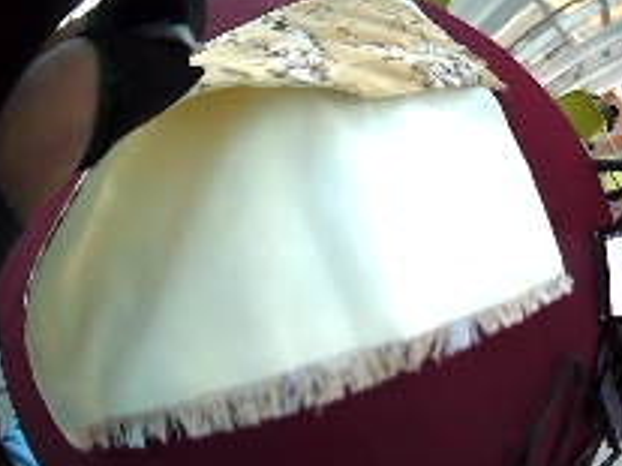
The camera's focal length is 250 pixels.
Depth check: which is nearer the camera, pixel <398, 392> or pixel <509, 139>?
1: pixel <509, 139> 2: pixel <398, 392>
2
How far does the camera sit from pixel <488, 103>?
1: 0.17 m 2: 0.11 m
1
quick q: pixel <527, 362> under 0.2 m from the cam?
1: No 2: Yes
2
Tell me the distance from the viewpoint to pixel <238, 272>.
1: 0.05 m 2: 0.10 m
2
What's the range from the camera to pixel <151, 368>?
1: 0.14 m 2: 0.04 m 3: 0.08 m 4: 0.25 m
3
